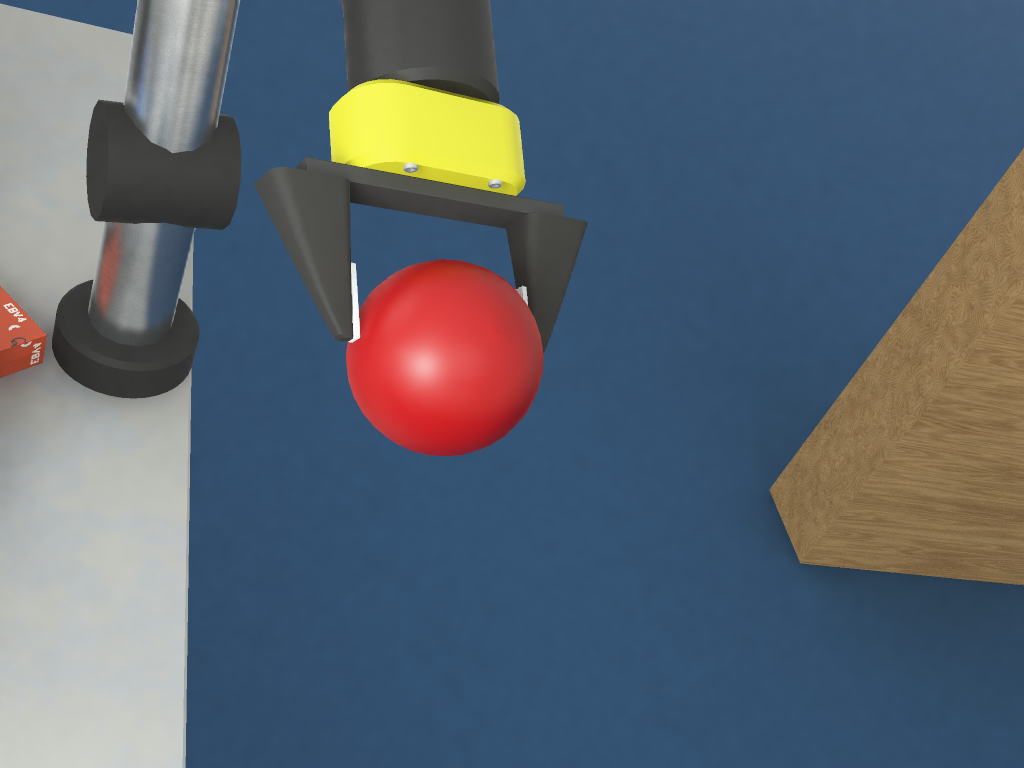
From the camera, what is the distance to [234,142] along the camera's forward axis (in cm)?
76.3

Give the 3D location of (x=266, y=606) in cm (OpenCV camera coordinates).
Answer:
(-33.9, 30.7, 166.9)

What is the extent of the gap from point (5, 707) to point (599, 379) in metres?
1.723

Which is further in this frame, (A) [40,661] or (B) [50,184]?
(B) [50,184]

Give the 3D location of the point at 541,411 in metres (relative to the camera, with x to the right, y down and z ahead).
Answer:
(0.053, 0.050, 2.183)

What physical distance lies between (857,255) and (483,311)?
2851 millimetres

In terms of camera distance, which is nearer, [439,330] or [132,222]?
[439,330]

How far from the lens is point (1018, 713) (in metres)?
2.062

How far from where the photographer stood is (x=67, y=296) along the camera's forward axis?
850mm

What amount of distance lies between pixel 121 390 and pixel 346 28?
1.561 feet

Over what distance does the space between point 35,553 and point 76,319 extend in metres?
0.180

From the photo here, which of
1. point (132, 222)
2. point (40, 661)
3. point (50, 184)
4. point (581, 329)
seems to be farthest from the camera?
point (581, 329)

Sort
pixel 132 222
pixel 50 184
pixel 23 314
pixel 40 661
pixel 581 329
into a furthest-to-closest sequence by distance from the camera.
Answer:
pixel 581 329 → pixel 50 184 → pixel 23 314 → pixel 132 222 → pixel 40 661

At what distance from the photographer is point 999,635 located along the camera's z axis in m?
2.193

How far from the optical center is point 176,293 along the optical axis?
0.830 metres

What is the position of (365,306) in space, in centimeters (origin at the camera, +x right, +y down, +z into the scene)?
(-4.8, -2.5, 39.8)

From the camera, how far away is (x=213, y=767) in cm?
147.3

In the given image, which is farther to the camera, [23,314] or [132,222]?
[23,314]

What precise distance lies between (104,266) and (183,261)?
0.051m

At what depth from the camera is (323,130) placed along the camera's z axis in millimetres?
2596

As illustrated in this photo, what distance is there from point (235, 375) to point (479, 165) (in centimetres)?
161.5

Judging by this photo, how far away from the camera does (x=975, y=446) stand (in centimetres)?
197.9

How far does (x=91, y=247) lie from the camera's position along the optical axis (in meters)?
0.948
